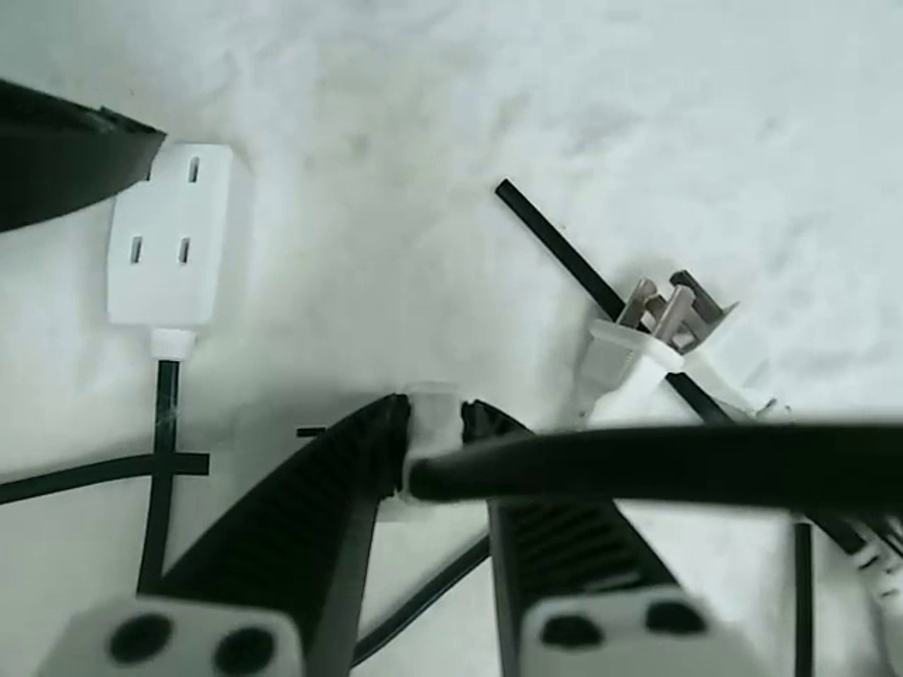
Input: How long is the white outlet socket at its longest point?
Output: Best guess, 0.048 m.
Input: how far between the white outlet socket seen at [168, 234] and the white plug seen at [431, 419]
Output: Best guess: 0.086 m.
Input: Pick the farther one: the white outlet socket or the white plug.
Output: The farther one is the white outlet socket.
